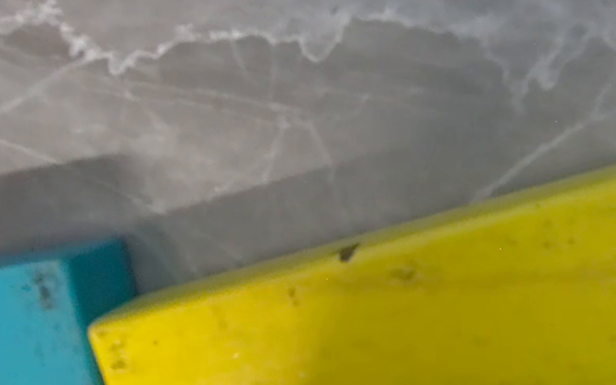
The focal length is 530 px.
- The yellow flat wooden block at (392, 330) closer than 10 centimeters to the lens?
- Yes
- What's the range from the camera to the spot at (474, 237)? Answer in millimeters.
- Around 73 millimeters
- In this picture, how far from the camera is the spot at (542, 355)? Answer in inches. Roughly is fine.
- Around 3 inches
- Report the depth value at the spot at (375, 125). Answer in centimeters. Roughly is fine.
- Around 9 centimeters
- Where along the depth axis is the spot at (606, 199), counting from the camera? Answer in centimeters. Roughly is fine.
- Around 7 centimeters
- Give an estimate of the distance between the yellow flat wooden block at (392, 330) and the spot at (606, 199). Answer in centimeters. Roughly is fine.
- Around 4 centimeters
